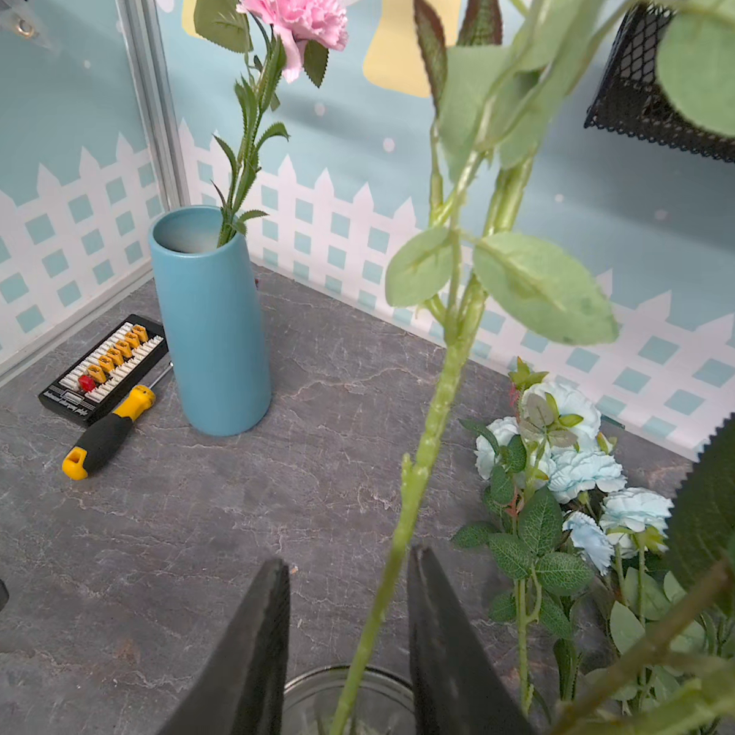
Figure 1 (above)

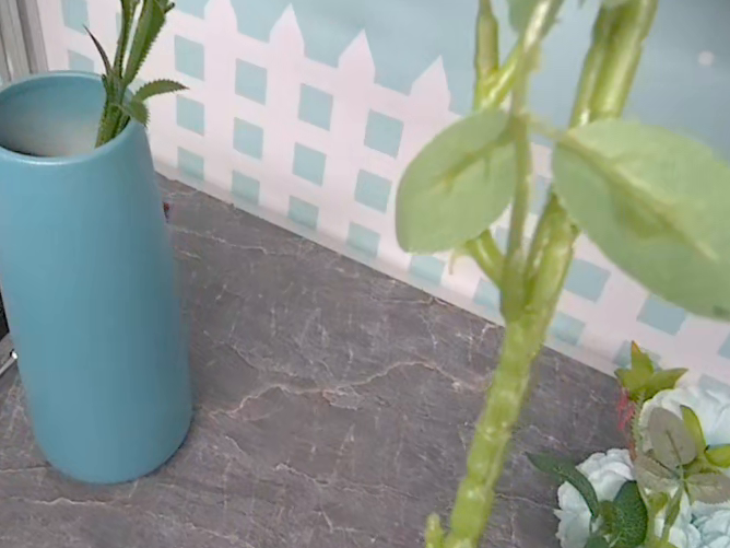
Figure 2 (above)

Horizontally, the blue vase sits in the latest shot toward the left.
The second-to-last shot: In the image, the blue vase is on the left.
